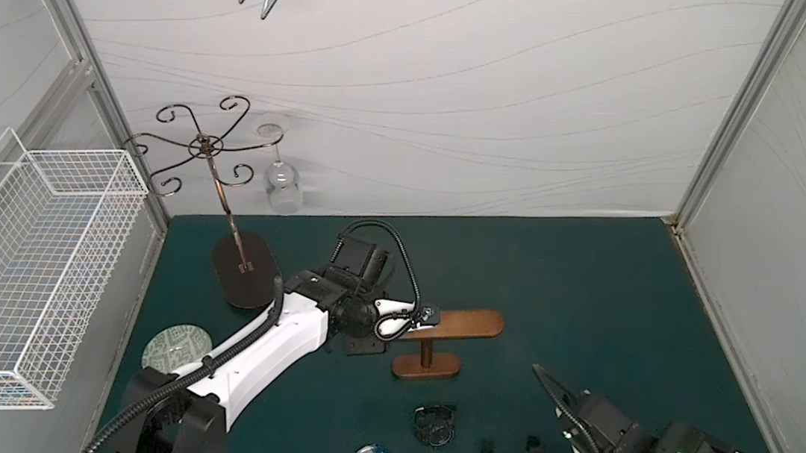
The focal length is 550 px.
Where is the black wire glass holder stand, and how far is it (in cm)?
(246, 265), 113.4 cm
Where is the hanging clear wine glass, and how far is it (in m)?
(282, 180), 0.996 m
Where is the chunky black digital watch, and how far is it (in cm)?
(434, 424), 87.7 cm
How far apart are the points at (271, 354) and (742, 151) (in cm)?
101.1
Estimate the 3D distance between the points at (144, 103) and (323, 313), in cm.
68.5
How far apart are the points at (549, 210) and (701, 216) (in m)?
0.34
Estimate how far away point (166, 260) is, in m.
1.17
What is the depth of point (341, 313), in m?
0.64
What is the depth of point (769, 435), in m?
0.96
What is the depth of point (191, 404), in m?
0.49
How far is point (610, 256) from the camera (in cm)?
119.5
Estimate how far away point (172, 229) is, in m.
1.24
